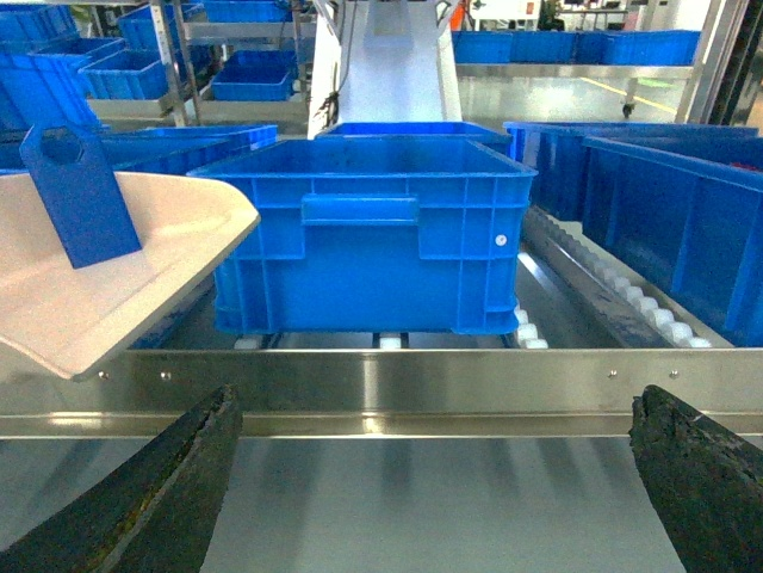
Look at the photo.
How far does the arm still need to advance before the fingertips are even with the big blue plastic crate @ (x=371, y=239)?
Roughly 34.4 centimeters ahead of the tips.
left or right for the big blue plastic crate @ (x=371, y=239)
Left!
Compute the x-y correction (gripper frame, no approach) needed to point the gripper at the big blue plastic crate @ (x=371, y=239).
It's 3.3 centimeters left and 11.2 centimeters down in the gripper's frame.
